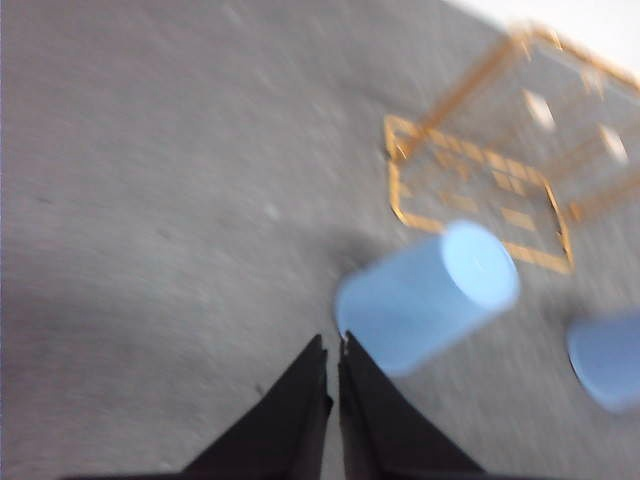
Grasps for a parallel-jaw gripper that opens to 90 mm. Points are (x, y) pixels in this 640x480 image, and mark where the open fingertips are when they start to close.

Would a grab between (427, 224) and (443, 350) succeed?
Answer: Yes

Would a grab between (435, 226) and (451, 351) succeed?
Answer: Yes

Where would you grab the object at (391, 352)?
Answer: [[406, 233], [479, 342]]

